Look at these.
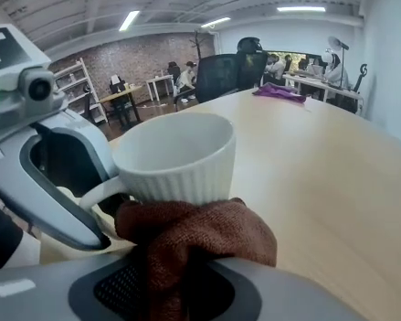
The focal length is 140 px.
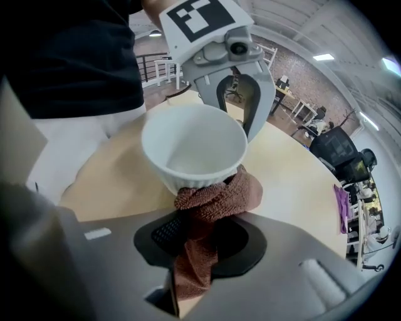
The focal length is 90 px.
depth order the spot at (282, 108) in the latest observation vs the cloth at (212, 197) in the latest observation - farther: The spot at (282, 108) in the latest observation.
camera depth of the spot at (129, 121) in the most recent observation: 23.6 cm.
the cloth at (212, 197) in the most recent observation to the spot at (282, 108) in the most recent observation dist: 466.7 cm.
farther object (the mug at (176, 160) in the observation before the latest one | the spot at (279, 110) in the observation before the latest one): The spot at (279, 110) in the observation before the latest one.
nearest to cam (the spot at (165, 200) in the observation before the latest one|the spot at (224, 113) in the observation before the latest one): The spot at (165, 200) in the observation before the latest one.
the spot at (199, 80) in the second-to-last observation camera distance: 144.5 cm.
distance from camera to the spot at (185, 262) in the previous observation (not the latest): 7.4 cm.
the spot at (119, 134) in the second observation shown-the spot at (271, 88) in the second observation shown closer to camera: The spot at (271, 88) in the second observation shown.
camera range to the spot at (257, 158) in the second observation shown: 21.6 cm.
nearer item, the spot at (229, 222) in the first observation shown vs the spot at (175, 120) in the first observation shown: The spot at (229, 222) in the first observation shown.
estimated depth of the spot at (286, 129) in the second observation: 193.1 cm.
